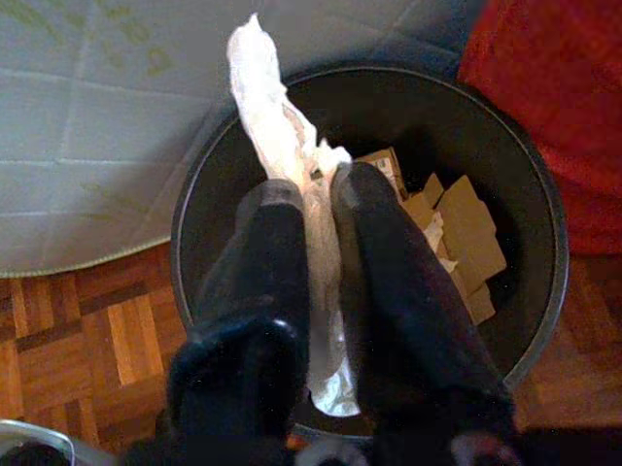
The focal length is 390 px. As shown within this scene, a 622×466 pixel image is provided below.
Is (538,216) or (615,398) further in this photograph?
(615,398)

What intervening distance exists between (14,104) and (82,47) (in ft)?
0.221

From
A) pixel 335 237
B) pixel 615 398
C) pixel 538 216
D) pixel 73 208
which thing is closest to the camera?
pixel 335 237

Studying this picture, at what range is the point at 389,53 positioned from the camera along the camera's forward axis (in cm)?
33.3

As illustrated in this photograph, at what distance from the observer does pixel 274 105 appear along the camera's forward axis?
0.375 ft

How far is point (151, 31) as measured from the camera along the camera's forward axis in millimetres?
239

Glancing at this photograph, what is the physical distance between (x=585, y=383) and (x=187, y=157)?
0.556 m

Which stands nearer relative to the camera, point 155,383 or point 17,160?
point 17,160

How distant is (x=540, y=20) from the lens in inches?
7.82

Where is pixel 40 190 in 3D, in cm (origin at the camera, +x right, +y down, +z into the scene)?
(-24.6, -3.8, 35.4)

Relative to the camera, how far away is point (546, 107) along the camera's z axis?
0.789ft

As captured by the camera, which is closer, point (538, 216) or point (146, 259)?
point (538, 216)

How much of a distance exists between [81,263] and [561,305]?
580 mm

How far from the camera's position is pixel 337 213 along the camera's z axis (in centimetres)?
8.3

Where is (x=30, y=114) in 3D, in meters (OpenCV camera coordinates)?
(-0.193, -0.082, 0.268)

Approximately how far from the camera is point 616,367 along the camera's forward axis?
49.8cm

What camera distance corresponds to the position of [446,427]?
6.1 centimetres

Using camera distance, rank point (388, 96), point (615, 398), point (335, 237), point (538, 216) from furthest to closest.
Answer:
point (615, 398) → point (388, 96) → point (538, 216) → point (335, 237)

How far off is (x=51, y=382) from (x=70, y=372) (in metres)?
0.035

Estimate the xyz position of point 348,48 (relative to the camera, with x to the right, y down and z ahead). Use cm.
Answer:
(3.1, -14.7, 31.0)

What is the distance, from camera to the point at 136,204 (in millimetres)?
436

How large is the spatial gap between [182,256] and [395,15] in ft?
0.820

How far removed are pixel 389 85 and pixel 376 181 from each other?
10.27 inches
